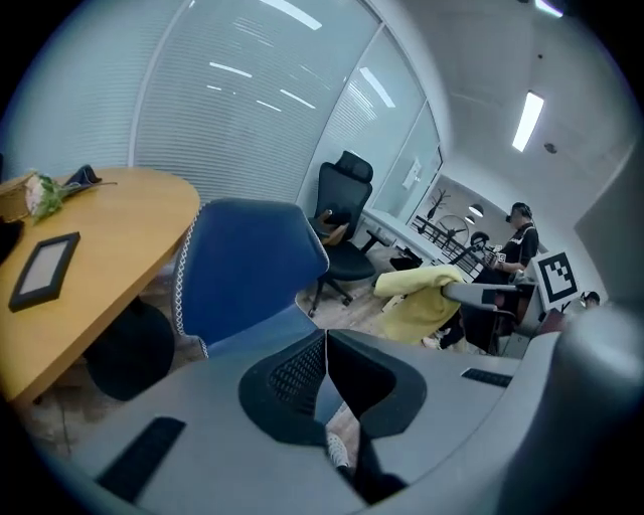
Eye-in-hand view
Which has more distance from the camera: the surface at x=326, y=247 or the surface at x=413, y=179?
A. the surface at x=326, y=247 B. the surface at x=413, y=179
B
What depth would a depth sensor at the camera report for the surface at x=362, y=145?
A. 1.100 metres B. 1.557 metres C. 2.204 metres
A
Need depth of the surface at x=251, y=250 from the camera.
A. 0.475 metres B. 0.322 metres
B
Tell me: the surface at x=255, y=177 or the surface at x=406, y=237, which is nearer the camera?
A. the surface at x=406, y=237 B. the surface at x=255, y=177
B
